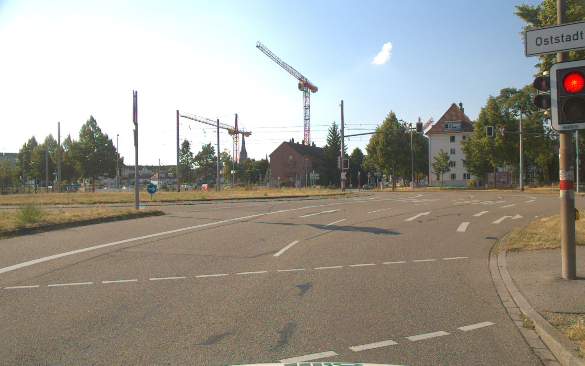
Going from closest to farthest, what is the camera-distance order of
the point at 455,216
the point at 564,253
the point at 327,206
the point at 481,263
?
the point at 481,263 < the point at 564,253 < the point at 455,216 < the point at 327,206

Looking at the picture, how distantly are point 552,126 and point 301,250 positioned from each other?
2399 inches

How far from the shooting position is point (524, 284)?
287 inches

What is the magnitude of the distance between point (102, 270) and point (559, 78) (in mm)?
15081

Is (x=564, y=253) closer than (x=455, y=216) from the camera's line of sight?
Yes

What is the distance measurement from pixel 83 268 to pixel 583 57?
15.9m

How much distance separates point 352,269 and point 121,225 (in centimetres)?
1072

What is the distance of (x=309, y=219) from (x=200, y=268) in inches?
412

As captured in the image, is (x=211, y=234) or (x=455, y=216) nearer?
(x=211, y=234)

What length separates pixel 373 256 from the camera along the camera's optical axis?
9.97 meters

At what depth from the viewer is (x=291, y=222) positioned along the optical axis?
1804 cm

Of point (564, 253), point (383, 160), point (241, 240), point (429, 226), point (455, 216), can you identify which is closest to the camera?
point (564, 253)

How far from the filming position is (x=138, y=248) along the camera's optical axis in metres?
11.1

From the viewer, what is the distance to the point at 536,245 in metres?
10.9

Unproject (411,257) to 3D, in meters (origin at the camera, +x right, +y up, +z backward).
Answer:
(2.29, -1.48, -9.88)

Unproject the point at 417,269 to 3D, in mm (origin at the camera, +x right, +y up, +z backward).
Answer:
(2109, -1494, -8631)

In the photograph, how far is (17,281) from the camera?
7.44 metres

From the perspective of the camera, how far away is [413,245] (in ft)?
38.2

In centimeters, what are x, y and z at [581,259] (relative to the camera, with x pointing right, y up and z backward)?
(524, -140, -908)

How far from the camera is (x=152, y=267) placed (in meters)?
8.69

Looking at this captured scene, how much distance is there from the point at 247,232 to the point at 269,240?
76.9 inches

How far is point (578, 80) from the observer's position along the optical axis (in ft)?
53.1

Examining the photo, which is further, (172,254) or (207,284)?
(172,254)
